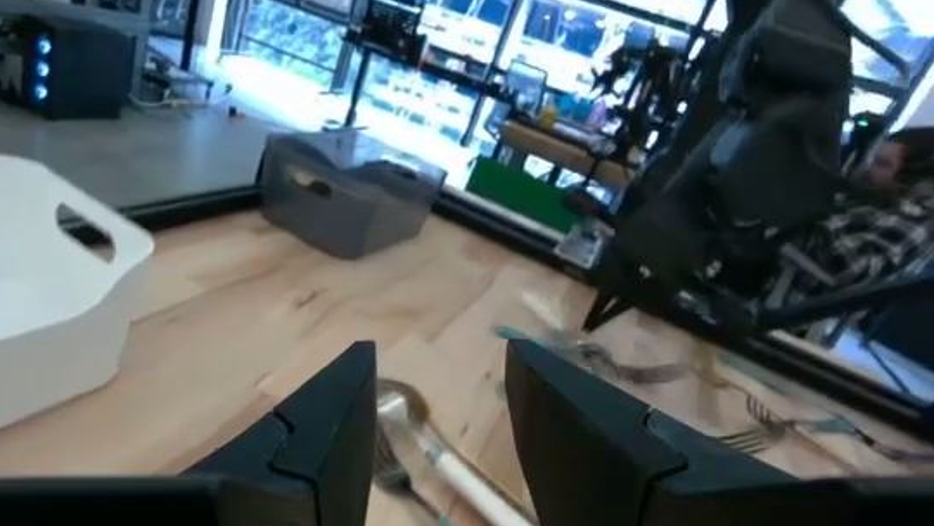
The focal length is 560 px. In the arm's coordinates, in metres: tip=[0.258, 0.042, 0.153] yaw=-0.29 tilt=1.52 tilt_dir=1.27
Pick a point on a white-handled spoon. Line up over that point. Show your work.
White-handled spoon: pixel (457, 478)
Going straight down, the gripper lands: below the image
Error right in the image: about 0.083 m
Error up in the image: about 0.157 m
Image right, in the arm's axes = (cos(yaw), sin(yaw)) = (cos(-0.29), sin(-0.29)) = (0.958, -0.286)
Image up, in the arm's axes = (-sin(yaw), cos(yaw)) = (0.286, 0.958)
Move = error right * image right + error up * image up = 0.083 * (0.958, -0.286) + 0.157 * (0.286, 0.958) = (0.124, 0.127) m
Goal = tip + move = (0.258, 0.042) + (0.124, 0.127) = (0.382, 0.169) m
Distance to move = sqrt(0.124^2 + 0.127^2) = 0.177 m
Lined up to begin with (within 0.02 m)? 0.177 >= 0.02, so no
